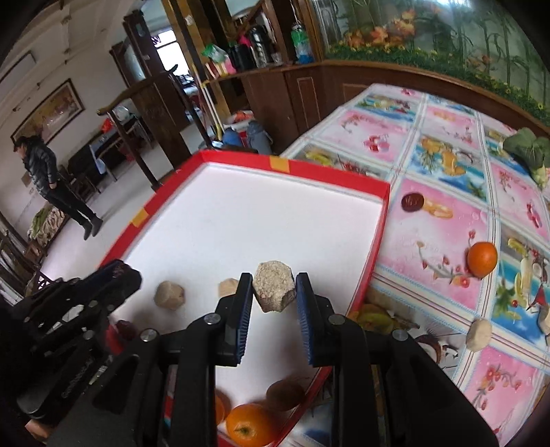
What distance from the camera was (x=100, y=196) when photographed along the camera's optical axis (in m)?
2.550

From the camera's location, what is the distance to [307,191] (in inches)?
8.94

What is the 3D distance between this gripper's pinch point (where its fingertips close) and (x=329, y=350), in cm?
6.6

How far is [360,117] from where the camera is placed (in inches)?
12.92

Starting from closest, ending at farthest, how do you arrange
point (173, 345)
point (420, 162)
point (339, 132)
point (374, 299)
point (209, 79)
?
point (173, 345), point (374, 299), point (420, 162), point (339, 132), point (209, 79)

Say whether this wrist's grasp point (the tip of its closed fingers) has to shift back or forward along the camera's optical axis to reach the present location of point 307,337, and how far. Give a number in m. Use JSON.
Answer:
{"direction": "back", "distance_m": 0.054}

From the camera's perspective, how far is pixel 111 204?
221.0 cm

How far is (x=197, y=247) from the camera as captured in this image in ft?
0.696

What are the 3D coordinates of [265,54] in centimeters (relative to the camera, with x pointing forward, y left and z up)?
(126.1, 5.5, 135.7)

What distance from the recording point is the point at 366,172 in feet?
0.797

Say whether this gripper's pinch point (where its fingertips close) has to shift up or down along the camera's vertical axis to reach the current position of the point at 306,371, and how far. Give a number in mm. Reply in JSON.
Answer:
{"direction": "down", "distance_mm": 66}

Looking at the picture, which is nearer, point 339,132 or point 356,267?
point 356,267

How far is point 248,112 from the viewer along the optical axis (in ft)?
5.467

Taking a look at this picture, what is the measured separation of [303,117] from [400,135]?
4.069 feet

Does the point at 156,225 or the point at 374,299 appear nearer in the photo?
the point at 374,299

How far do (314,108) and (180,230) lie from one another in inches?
55.00

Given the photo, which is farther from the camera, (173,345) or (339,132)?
(339,132)

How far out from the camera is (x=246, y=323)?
0.287ft

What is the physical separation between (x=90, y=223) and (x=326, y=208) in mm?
2841

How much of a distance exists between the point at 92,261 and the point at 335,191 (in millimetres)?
2368

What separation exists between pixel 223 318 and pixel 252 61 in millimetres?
1750

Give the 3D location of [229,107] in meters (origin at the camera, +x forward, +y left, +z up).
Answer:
(1.798, 0.422, 1.155)

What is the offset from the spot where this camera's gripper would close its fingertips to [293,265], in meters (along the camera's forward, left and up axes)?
(0.049, -0.016, 0.003)

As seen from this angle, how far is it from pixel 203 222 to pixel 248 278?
14.2cm

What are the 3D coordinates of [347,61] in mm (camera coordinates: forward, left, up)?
(917, -447, 986)

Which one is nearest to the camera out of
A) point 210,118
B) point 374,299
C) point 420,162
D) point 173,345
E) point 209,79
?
point 173,345

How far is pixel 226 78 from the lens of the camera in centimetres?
138.9
